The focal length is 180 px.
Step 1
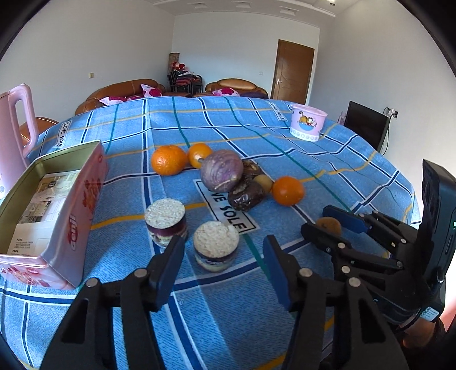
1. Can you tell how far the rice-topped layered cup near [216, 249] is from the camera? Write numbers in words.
Eleven centimetres
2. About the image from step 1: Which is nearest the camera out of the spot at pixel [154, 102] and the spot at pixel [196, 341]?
The spot at pixel [196, 341]
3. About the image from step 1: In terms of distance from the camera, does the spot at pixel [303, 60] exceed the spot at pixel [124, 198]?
Yes
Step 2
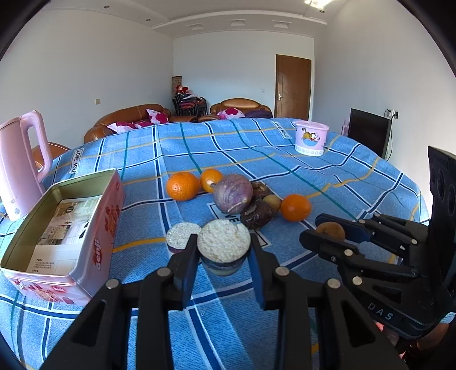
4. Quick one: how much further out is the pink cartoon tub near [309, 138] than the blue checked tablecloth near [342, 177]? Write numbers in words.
Ten centimetres
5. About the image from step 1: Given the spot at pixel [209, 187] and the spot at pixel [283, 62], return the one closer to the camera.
The spot at pixel [209, 187]
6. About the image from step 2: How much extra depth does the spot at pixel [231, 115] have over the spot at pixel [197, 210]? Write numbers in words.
Two hundred ninety-eight centimetres
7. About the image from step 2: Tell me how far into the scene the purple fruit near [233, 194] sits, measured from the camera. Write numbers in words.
Nineteen centimetres
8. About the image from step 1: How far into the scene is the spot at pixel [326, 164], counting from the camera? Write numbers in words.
Twenty-seven centimetres
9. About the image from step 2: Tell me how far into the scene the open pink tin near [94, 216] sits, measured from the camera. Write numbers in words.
Fourteen centimetres
